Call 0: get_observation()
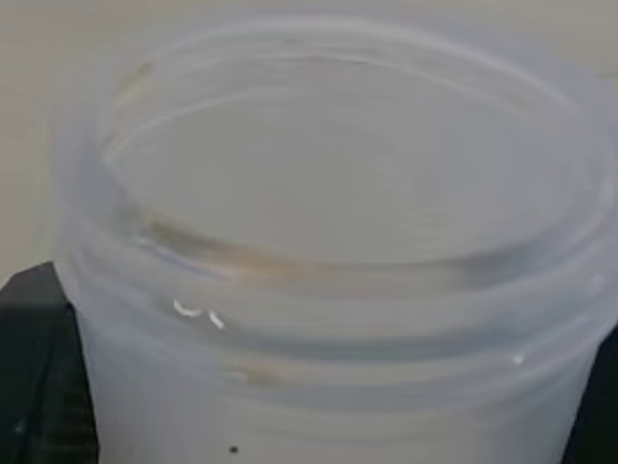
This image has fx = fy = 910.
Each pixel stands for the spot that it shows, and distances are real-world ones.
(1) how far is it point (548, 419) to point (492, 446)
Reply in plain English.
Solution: Around 0.2in.
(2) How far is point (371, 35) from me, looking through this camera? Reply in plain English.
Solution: I'd say 3.8in.
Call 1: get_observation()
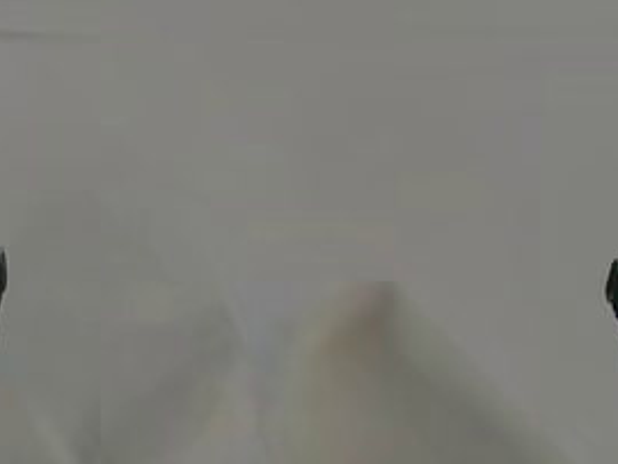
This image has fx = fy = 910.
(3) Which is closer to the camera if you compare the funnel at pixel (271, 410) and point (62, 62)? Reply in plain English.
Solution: The funnel at pixel (271, 410) sits closer.
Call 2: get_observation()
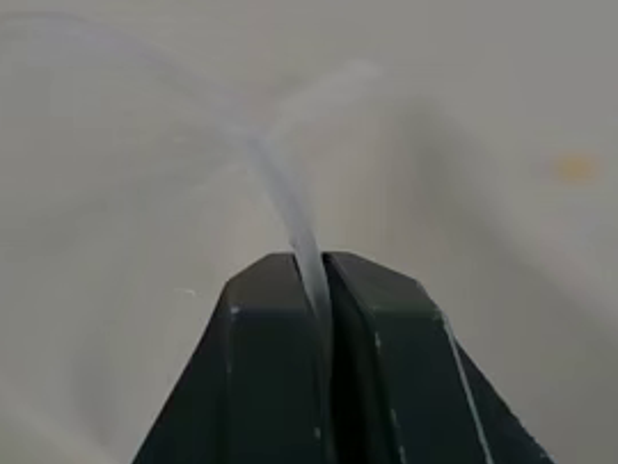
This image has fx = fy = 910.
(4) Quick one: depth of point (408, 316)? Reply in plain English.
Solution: Point (408, 316) sits about 3.0in away.
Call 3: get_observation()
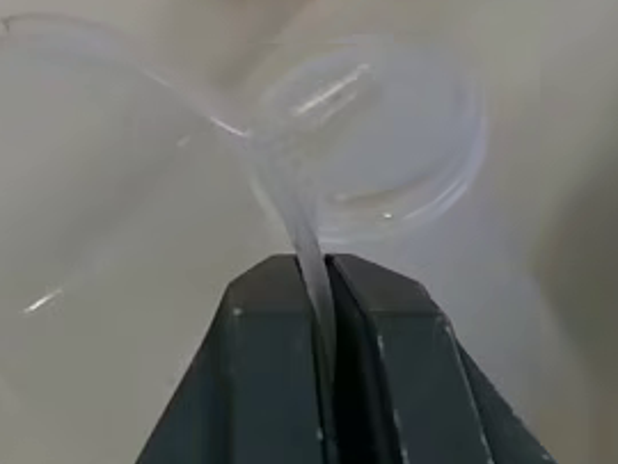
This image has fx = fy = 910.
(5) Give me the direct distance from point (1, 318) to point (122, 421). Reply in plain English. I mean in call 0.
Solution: Around 0.5in, point to point.
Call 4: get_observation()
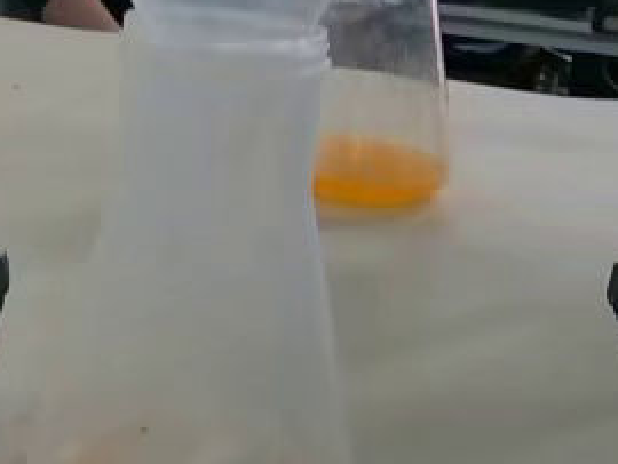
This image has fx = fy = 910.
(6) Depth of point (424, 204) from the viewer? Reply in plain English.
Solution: Around 19.1in.
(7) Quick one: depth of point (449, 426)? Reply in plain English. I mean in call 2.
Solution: The depth is 2.6in.
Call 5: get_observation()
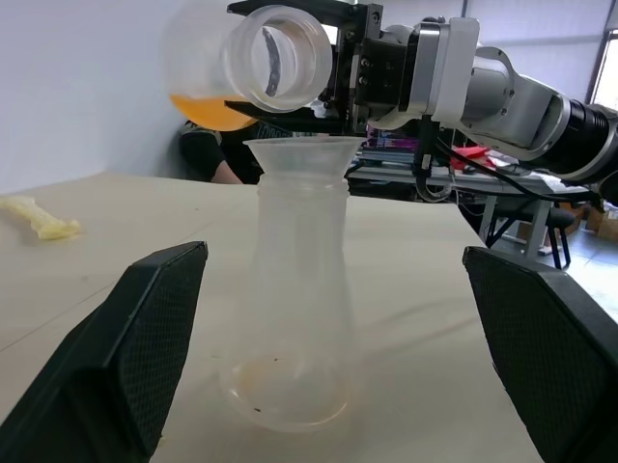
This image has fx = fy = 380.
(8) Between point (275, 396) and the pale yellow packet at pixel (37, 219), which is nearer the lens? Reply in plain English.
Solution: Looks like point (275, 396).
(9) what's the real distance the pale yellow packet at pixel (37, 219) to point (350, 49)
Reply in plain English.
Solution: ~17.9in
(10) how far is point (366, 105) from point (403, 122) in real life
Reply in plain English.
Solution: Straight line: 1.3in.
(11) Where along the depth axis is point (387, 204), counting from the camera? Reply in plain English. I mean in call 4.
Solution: I'd estimate 18.4in.
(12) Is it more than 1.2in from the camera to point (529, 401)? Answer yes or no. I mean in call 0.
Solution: Yes
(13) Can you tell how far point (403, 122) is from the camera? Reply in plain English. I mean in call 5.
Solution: About 9.5in from the camera.
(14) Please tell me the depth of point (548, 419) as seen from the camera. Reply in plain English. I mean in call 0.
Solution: It's 2.9in away.
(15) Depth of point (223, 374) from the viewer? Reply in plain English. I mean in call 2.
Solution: 2.8in or so.
